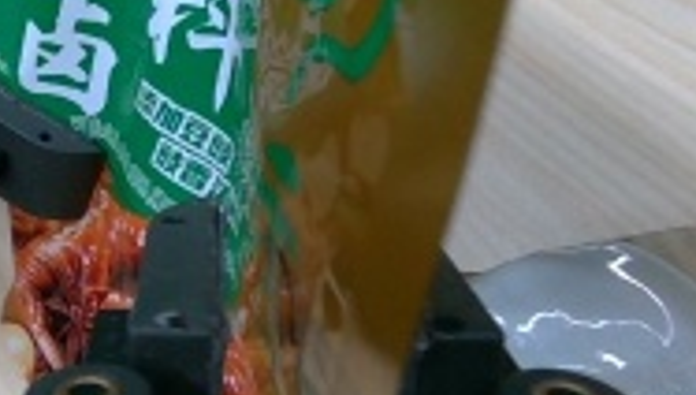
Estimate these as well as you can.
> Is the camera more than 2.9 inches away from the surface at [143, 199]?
yep
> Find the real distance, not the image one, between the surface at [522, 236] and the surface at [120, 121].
4.9 inches
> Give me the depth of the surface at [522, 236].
9.5 inches
